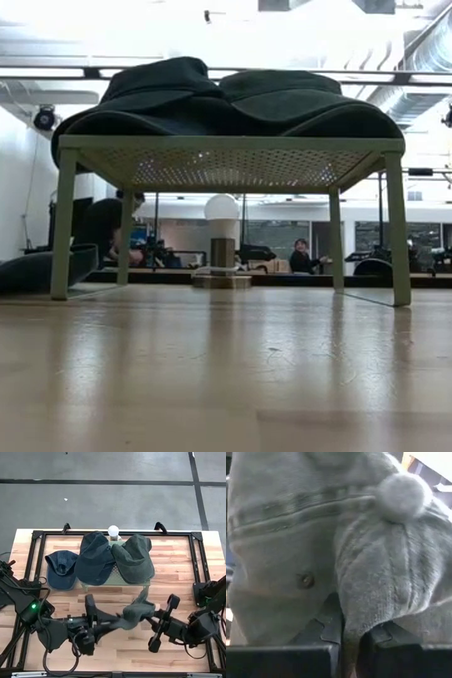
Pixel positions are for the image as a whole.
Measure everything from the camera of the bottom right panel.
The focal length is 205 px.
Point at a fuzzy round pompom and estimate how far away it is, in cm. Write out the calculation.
Location: (402, 495)
Opposite edges: (384, 515), (421, 478)
Size in the image = √((421 - 384)² + (515 - 478)²) = 52 px
Actual size ≈ 2.3 cm
Distance = focal length × actual size / size in the image = 205 × 2.3 / 52 = 9.1 cm
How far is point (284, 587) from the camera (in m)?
0.099
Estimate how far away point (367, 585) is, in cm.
7.6
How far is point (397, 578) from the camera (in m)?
0.077
